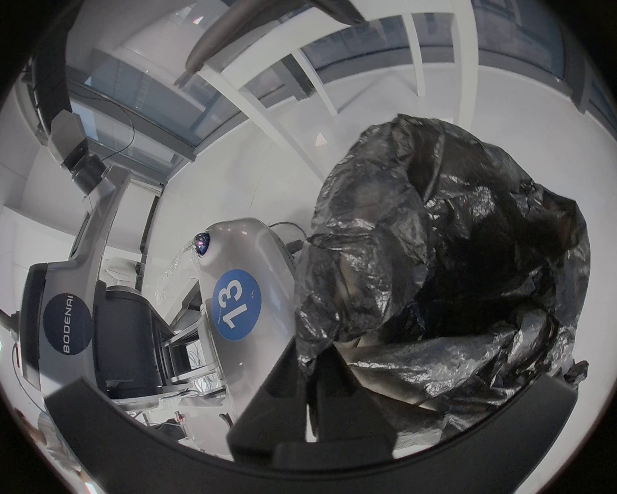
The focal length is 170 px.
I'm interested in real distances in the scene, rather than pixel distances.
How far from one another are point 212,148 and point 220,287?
146.3 cm

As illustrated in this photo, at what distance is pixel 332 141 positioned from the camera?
0.51 meters

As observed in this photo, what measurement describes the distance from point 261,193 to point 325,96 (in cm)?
44.9

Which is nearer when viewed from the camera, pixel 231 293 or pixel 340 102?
pixel 231 293

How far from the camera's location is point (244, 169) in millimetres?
760

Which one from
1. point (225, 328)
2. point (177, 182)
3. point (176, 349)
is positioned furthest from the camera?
point (177, 182)

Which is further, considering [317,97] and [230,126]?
[230,126]

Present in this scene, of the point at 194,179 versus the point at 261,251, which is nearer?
the point at 261,251

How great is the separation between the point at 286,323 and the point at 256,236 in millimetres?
137

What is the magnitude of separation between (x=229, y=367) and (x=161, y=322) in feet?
0.92

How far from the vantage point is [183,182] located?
1.38 m

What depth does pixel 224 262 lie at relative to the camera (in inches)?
9.51

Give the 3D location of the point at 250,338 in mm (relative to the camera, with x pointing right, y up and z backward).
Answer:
(-72, -114, -186)

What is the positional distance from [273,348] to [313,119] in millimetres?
777

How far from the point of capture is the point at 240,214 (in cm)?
69.0

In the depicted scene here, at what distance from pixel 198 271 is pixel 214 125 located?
56.88 inches

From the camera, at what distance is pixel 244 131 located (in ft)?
2.98

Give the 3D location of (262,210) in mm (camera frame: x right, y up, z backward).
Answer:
(-172, 143, -616)

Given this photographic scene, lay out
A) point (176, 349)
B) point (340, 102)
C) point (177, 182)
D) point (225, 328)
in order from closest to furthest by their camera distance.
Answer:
1. point (225, 328)
2. point (176, 349)
3. point (340, 102)
4. point (177, 182)

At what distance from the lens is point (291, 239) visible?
0.51 m

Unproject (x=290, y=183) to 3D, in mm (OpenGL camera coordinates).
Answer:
(-59, 227, -567)

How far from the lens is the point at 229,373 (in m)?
0.19

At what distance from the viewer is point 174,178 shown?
1722mm
